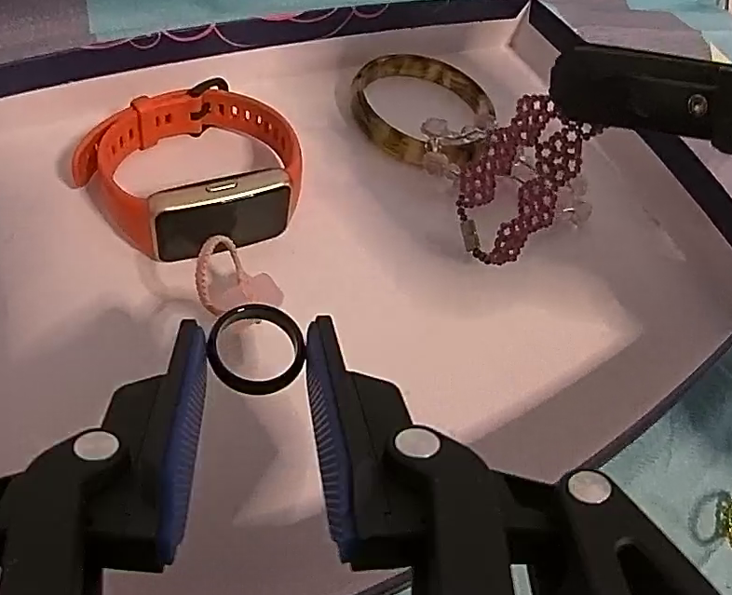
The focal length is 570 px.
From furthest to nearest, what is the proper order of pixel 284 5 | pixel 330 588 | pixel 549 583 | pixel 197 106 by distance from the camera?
pixel 284 5 → pixel 197 106 → pixel 330 588 → pixel 549 583

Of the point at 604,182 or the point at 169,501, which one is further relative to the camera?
the point at 604,182

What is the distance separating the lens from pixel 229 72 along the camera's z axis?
202 millimetres

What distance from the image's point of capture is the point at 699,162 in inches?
8.32

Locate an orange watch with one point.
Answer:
(191,171)

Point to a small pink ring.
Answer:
(216, 275)

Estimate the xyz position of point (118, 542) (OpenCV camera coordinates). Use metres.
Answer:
(-0.030, 0.033, 0.065)

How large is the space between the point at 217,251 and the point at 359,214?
0.169 feet

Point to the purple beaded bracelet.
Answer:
[521,171]

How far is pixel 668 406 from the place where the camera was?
145 mm

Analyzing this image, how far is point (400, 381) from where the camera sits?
0.164 metres

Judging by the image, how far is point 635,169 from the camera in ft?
0.786

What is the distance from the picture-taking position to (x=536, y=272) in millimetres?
198

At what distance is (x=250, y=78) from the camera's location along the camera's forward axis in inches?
8.18

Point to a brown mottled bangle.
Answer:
(420, 115)

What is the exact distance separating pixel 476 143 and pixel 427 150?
0.071 feet

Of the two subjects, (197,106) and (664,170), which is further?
(664,170)

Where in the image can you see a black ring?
(254, 350)

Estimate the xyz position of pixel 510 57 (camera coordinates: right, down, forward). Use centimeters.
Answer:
(7.9, -11.9, 27.0)

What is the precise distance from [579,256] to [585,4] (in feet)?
0.917

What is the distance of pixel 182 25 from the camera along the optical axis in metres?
0.253

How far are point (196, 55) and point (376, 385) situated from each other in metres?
0.152
